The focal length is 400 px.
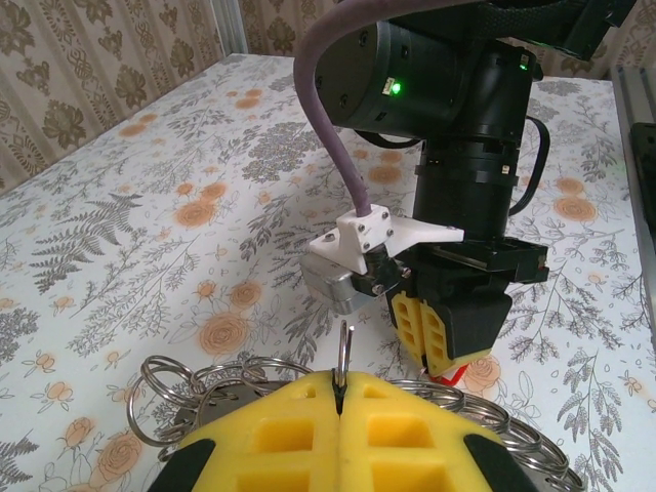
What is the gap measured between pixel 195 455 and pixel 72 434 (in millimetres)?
283

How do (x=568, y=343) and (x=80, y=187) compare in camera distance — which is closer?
(x=568, y=343)

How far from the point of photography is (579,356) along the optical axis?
0.940 feet

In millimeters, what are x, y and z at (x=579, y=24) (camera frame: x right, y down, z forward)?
(114, -102, 181)

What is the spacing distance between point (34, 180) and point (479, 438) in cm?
63.4

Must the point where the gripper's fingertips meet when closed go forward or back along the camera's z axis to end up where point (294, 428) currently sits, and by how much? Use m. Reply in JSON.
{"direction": "back", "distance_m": 0.021}

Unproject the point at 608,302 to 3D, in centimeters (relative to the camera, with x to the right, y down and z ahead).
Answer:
(22.2, 4.5, 31.7)

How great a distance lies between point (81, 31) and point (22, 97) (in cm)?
13.9

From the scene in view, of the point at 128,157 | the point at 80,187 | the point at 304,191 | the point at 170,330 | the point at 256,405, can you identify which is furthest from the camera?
the point at 128,157

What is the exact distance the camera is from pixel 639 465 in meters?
0.234

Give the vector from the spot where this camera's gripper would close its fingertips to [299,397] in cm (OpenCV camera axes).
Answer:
(-0.8, -0.5, -1.5)

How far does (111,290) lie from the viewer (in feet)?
1.211

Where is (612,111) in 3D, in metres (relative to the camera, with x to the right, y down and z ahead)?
(0.383, -0.185, 0.538)

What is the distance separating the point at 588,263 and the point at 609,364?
101mm

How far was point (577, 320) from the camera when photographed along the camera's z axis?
0.308 metres

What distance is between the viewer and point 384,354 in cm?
30.1

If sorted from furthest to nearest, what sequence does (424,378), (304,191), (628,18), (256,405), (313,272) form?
1. (628,18)
2. (304,191)
3. (424,378)
4. (313,272)
5. (256,405)

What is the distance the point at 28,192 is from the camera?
19.97 inches

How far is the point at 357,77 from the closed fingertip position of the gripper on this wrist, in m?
0.139

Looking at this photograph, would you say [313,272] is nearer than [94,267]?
Yes

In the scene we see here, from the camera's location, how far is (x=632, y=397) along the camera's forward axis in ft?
0.861

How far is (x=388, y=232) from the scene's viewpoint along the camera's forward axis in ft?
0.628

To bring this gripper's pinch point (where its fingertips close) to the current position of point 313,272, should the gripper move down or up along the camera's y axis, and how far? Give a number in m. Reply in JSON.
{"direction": "up", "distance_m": 0.021}

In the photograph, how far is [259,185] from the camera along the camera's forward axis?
0.476 meters

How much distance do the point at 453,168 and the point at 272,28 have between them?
768 millimetres

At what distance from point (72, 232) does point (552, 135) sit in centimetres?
58.8
